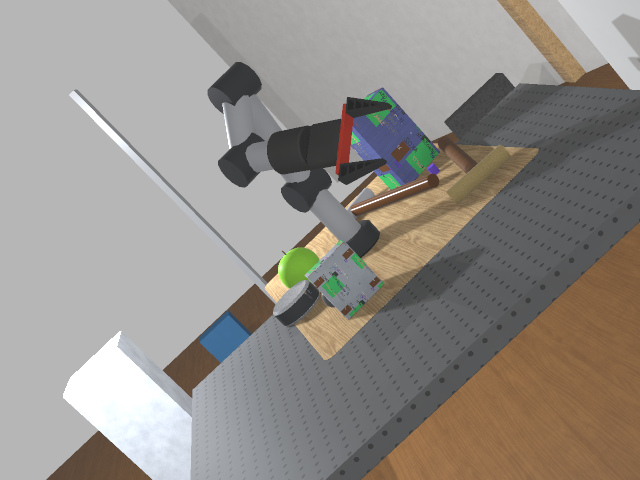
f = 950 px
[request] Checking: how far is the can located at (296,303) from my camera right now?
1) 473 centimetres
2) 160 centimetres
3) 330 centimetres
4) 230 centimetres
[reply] 2)
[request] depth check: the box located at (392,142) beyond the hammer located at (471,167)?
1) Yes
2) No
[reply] 1)
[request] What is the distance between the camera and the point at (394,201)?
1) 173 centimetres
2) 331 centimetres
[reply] 1)
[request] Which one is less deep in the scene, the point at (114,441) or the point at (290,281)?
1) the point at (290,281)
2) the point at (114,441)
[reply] 1)
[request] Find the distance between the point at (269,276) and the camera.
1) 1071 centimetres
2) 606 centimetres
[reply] 2)
